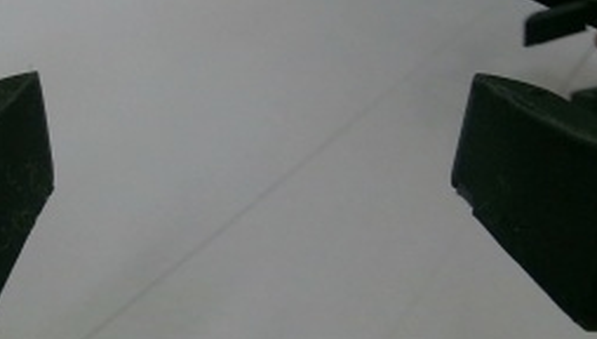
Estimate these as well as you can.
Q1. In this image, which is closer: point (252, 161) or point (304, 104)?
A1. point (252, 161)

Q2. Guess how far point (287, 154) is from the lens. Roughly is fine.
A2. 31 cm

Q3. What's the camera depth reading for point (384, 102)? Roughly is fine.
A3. 37 cm

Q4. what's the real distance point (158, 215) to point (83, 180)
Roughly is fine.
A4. 4 cm

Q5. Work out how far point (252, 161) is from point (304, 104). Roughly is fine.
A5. 7 cm

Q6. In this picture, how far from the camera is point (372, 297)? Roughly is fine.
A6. 26 cm

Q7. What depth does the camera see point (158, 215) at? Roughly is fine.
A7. 25 cm

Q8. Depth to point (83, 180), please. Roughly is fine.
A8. 25 cm

